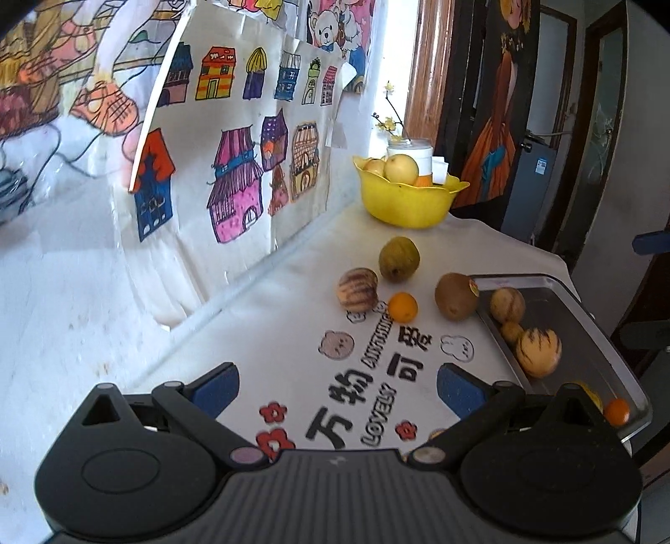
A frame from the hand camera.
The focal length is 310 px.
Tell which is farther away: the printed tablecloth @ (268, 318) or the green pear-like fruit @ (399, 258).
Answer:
The green pear-like fruit.
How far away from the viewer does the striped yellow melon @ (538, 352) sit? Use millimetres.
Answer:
265 mm.
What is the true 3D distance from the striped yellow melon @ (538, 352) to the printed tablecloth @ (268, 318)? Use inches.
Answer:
11.2 in.
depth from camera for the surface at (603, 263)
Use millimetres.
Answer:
1077 mm.
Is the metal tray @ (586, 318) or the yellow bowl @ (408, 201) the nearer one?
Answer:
The metal tray.
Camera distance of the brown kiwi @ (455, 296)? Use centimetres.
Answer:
33.1 cm.
